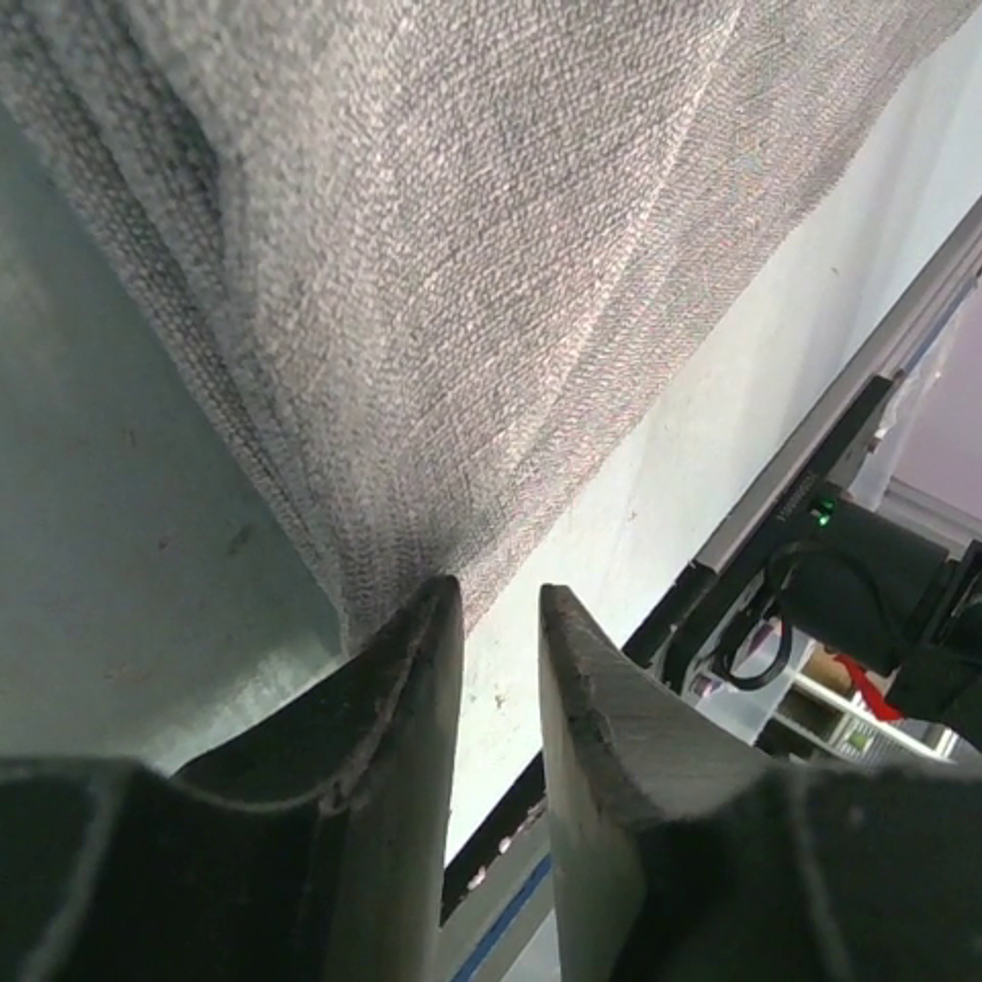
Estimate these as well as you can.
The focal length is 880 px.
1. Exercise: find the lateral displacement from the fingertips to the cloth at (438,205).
Left by 0.004 m
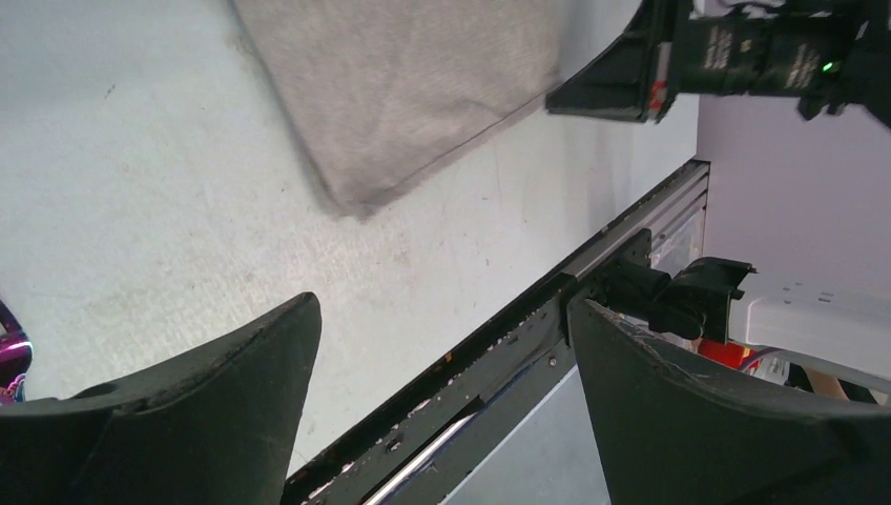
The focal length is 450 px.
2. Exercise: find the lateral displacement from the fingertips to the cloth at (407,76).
Left by 0.025 m
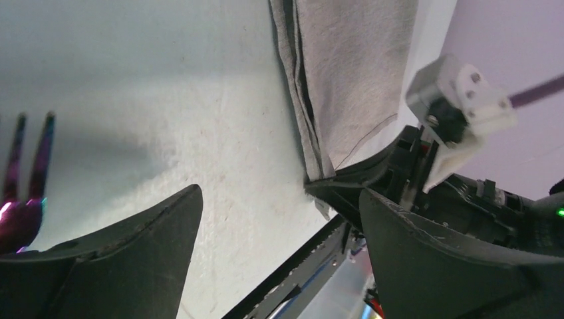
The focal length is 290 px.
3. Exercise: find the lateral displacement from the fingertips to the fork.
Left by 0.098 m
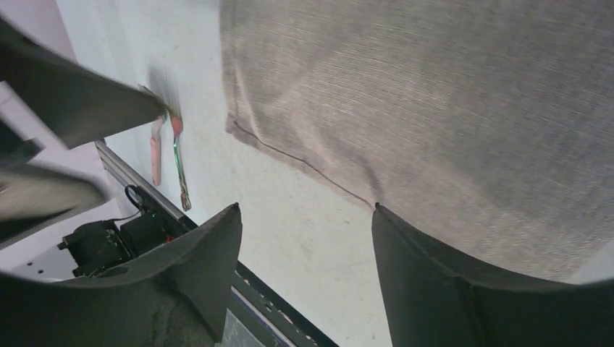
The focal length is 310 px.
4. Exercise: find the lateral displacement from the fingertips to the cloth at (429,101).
Right by 0.063 m
